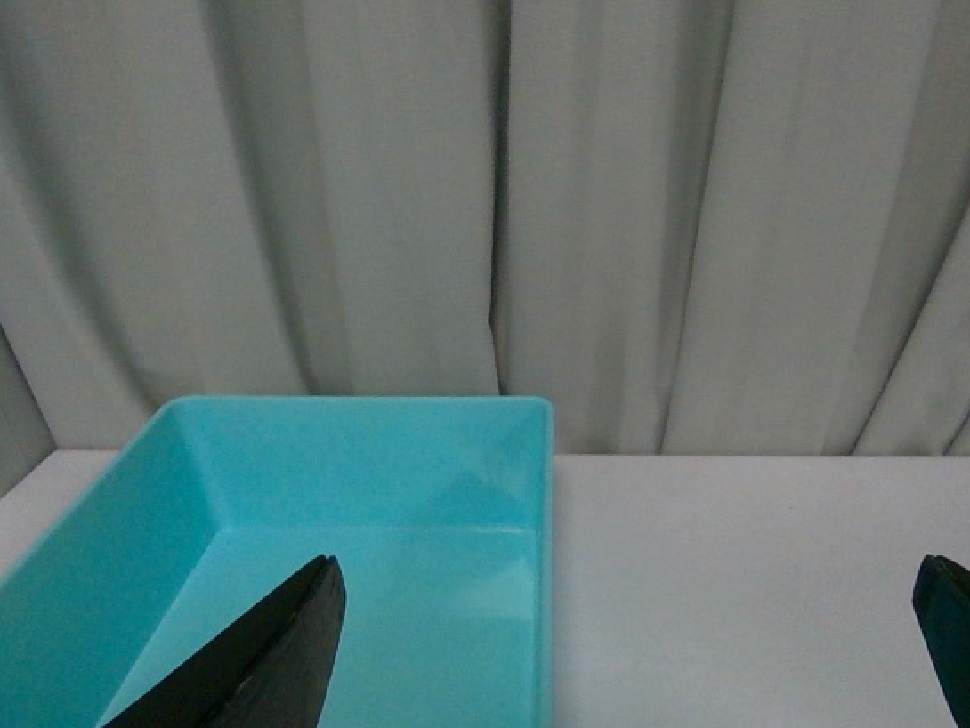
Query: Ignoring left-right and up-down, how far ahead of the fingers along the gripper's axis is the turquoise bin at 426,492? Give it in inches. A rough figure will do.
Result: 12 inches
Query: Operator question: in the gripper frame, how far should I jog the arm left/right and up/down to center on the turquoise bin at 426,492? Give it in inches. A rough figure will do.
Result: left: 4 inches, down: 8 inches
